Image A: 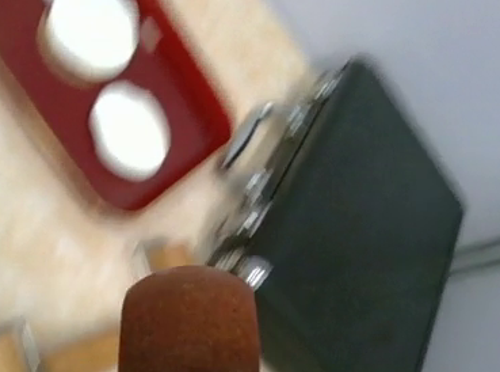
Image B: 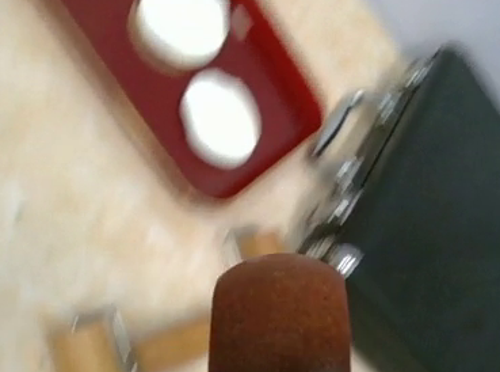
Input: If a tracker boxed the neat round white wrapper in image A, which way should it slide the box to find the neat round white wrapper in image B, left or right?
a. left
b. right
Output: b
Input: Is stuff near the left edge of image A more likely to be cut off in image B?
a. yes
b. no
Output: b
